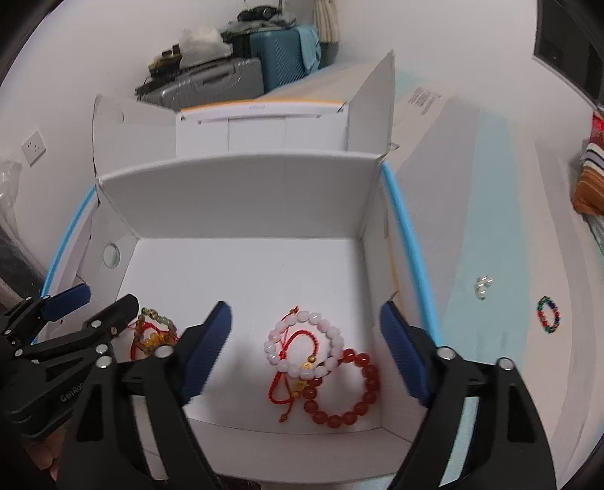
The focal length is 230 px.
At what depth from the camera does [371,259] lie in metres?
0.24

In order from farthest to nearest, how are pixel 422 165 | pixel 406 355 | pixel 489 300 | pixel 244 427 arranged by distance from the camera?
pixel 422 165
pixel 489 300
pixel 244 427
pixel 406 355

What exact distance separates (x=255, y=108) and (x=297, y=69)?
705mm

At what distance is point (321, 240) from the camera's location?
28.8cm

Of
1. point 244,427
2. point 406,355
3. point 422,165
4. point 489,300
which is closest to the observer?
point 406,355

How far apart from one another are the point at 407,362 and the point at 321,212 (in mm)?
199

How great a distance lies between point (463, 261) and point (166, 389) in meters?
0.34

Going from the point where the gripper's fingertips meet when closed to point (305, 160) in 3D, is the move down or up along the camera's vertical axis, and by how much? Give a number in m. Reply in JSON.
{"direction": "up", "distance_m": 0.114}

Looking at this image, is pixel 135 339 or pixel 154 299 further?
pixel 154 299

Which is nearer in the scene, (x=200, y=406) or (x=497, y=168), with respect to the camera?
(x=200, y=406)

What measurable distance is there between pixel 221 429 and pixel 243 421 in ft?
0.09

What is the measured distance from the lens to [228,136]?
39.1cm

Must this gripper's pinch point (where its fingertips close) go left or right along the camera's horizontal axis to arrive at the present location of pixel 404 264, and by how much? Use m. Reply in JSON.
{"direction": "right", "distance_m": 0.064}

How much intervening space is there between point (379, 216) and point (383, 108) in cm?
11.3

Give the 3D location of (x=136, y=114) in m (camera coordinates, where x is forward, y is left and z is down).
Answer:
(0.246, 0.271, -0.207)

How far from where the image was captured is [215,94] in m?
0.61

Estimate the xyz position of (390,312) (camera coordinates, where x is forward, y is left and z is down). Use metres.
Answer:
(0.093, -0.035, 0.029)

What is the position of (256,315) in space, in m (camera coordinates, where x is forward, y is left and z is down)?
(0.233, 0.054, 0.073)

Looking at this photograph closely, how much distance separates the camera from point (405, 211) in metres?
0.16

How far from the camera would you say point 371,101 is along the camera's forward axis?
0.788ft

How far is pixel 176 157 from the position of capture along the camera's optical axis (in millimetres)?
398

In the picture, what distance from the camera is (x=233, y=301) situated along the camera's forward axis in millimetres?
241

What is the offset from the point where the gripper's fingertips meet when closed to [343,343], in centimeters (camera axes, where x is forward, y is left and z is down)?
(8.3, -3.3, 5.9)

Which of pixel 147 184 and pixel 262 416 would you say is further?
pixel 147 184

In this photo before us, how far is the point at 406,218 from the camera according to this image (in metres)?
0.16

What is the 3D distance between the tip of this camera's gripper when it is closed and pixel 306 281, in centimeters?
12.7

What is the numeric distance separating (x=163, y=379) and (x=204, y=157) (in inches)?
7.70
